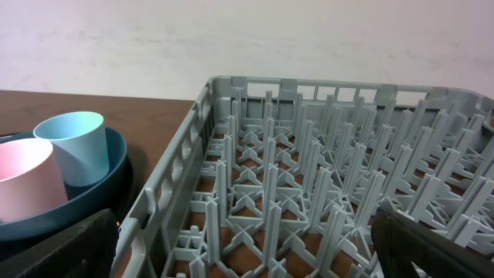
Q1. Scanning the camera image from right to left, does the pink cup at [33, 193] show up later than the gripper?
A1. yes

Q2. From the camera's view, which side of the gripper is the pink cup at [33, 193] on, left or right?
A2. left

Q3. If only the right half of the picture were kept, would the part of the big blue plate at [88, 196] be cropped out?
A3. yes

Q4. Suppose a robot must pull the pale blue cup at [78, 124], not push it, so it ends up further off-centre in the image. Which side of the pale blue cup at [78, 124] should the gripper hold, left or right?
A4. left

